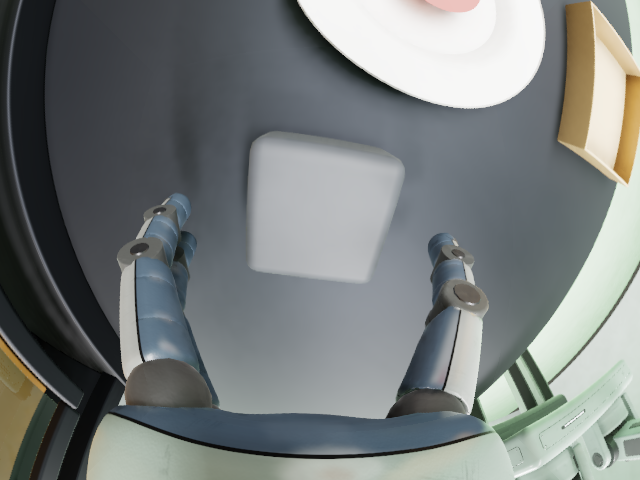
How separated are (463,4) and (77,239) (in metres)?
0.393

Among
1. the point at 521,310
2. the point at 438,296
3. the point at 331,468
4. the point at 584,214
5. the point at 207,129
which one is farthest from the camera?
the point at 521,310

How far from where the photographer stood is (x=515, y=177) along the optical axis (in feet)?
0.509

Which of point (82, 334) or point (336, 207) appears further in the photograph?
point (82, 334)

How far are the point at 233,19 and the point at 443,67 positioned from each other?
13.1 cm

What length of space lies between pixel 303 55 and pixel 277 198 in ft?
0.299

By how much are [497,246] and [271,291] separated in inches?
8.39

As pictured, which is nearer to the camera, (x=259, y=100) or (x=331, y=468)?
(x=331, y=468)

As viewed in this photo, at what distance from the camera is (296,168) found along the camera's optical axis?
0.111 m

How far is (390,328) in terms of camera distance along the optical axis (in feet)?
0.775

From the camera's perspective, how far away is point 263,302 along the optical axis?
8.43 inches

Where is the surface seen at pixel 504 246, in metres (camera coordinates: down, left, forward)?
(0.006, -0.177, 0.189)

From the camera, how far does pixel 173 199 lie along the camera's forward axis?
107 millimetres

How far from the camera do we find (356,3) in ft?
0.300

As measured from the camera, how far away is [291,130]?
0.143m

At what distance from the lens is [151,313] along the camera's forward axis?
0.045 meters

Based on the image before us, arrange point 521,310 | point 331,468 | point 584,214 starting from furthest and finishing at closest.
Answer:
point 521,310 > point 584,214 > point 331,468

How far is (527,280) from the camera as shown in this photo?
0.701 ft

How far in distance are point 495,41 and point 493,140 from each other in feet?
0.249

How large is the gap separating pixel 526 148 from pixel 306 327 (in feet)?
0.856

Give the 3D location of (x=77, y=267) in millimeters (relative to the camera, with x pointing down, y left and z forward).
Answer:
(32, 287, 187)

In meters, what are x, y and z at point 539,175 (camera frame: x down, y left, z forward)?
(-0.058, -0.197, 0.152)

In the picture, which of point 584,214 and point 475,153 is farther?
point 584,214
